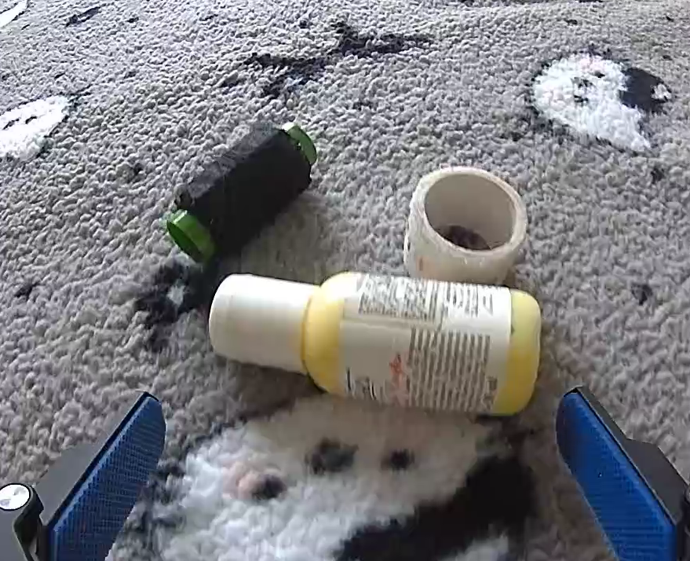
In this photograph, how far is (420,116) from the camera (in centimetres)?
18.8

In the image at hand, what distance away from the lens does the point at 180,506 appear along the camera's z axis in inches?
4.31

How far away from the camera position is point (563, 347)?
0.131 metres

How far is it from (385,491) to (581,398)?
0.171 feet

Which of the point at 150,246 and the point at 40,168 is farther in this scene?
the point at 40,168

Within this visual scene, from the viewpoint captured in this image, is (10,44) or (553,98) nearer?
(553,98)

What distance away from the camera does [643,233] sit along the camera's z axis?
0.499 ft

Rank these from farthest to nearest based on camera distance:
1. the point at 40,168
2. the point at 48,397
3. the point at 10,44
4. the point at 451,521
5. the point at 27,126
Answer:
the point at 10,44 > the point at 27,126 > the point at 40,168 > the point at 48,397 > the point at 451,521

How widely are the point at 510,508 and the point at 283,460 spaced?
58mm

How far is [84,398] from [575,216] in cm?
17.3

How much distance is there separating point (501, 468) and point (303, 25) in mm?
238

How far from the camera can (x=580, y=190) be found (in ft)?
0.541

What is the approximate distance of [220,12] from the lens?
0.256m

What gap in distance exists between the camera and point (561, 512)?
104mm

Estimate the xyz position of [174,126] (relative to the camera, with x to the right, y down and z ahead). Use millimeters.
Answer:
(-74, -66, 194)

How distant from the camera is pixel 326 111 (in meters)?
0.193

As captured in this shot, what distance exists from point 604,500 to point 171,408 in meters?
0.111

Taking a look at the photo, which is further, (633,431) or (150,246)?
(150,246)

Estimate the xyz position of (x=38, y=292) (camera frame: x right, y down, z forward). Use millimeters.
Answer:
(-111, 6, 150)

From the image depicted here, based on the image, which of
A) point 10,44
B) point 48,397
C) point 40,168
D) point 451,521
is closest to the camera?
point 451,521

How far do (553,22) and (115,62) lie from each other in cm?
25.8

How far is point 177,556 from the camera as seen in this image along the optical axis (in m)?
0.101

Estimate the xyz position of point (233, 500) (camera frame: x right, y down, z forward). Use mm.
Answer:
(-28, 55, 111)
